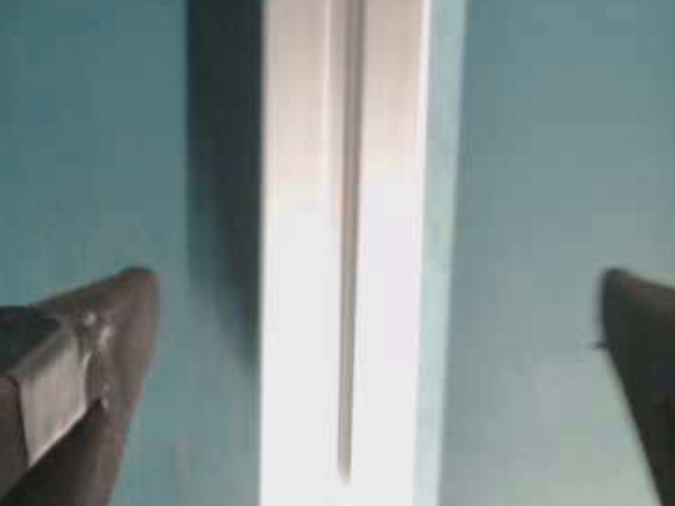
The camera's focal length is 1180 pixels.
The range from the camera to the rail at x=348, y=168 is 21 centimeters.
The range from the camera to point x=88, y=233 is 27 centimeters.
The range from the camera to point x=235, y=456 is 28 centimeters.
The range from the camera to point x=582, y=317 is 27 centimeters.
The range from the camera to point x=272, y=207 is 21 centimeters.
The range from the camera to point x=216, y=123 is 26 centimeters.
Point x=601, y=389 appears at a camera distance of 27 centimeters.
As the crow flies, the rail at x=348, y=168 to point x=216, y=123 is 6 centimeters.
